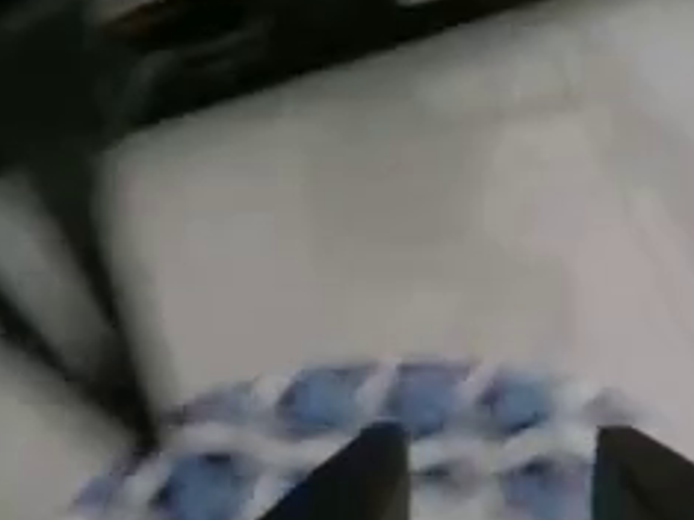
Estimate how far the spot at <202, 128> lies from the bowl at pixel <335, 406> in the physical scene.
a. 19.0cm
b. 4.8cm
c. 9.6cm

a

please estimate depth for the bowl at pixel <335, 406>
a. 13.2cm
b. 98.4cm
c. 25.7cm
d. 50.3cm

c

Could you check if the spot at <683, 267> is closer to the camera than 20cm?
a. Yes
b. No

b

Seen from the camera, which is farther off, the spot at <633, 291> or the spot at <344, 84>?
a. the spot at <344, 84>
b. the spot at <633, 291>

a

